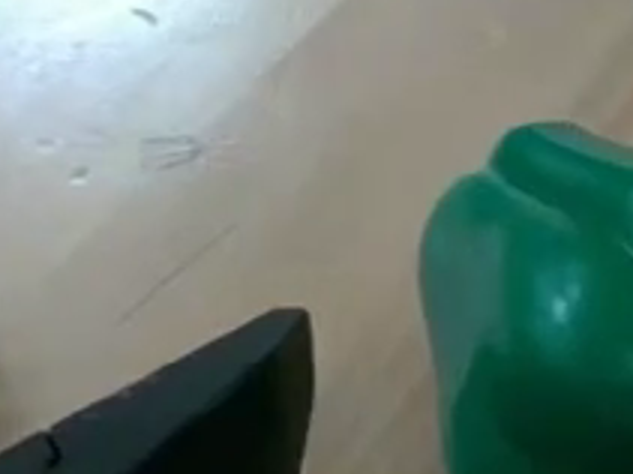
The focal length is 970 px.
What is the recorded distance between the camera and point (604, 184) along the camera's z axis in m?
0.089

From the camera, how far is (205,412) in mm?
83

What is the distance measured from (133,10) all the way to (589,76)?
0.086m

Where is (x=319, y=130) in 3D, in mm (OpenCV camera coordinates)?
(1, -17, 159)

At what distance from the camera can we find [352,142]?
0.156 meters

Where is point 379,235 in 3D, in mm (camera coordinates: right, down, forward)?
(10, 0, 145)

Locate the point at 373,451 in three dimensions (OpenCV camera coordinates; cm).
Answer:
(0.8, 2.7, 12.8)

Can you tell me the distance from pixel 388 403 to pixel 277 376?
0.120 feet

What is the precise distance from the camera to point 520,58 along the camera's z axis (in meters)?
0.155

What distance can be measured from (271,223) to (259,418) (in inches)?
2.41

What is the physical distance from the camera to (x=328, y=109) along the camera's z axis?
0.528ft

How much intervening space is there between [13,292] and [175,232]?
25mm

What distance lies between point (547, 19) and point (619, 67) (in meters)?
0.017

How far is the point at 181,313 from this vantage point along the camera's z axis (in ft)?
0.486

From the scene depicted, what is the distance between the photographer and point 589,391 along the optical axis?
0.078m

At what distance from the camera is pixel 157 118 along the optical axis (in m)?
0.171

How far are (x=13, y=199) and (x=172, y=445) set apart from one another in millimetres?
101

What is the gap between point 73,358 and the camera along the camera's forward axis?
14.9 centimetres
